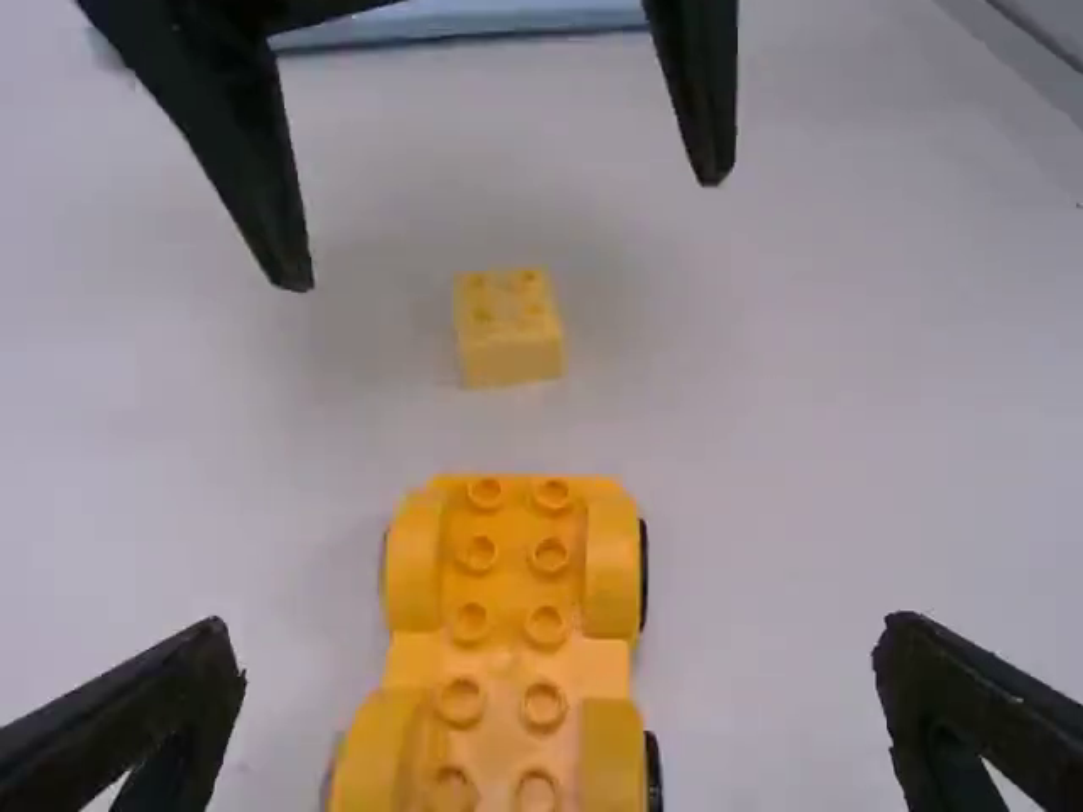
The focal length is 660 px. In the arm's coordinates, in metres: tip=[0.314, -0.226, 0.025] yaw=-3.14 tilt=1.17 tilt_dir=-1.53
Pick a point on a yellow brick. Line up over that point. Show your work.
Yellow brick: pixel (510, 330)
Spot straight below the gripper: (578, 727)
Gap right in the picture ≈ -0.019 m
Gap up in the picture ≈ 0.117 m
Picture right, in the arm's axes = (cos(yaw), sin(yaw)) = (cos(-3.14), sin(-3.14)) = (-1.000, -0.002)
Picture up, in the arm's axes = (-sin(yaw), cos(yaw)) = (0.002, -1.000)
Move = gap right × picture right + gap up × picture up = -0.019 × (-1.000, -0.002) + 0.117 × (0.002, -1.000) = (0.019, -0.117) m
Goal = tip + move = (0.314, -0.226) + (0.019, -0.117) = (0.333, -0.343) m
Length of the move = √(0.019² + (-0.117)²) = 0.119 m
Lined up to begin with (within 0.02 m)? 0.119 ≥ 0.02, so no
